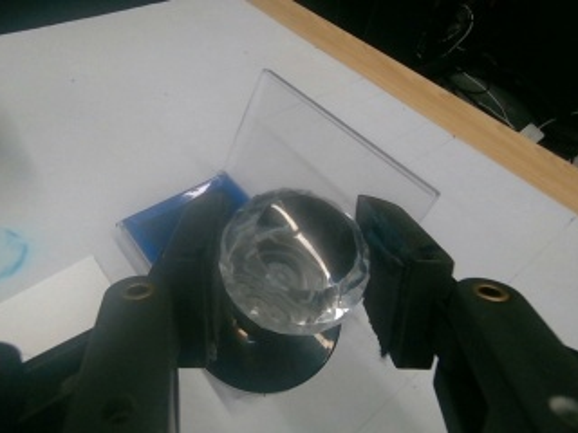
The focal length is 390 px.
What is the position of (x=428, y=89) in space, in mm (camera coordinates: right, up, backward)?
(166, 152, -481)

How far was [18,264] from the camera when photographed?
0.785 feet

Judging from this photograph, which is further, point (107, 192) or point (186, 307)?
point (107, 192)

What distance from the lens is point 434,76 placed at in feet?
5.933

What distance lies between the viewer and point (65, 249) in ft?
0.825

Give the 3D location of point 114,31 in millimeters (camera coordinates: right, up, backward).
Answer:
(-204, 217, -444)

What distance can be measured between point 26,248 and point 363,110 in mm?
319

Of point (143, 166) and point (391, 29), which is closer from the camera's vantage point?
point (143, 166)

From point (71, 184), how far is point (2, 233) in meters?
0.058

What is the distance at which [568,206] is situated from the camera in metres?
0.375

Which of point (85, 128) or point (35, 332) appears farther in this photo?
point (85, 128)

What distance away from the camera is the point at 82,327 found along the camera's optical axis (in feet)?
0.721

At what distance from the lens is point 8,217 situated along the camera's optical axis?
0.261 metres

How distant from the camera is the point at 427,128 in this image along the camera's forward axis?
395 millimetres

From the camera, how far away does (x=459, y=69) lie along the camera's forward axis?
1.870m

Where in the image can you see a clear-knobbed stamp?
(293, 262)

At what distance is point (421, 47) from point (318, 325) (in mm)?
1794

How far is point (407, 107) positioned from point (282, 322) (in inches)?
14.96
